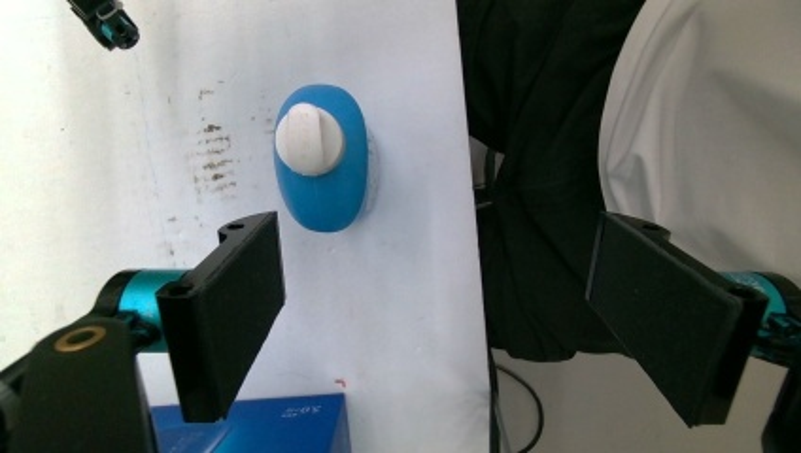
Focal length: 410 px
Give your best guess for how wide the white cap at pixel (310,138) is. Answer in centimeters. 3.1 cm
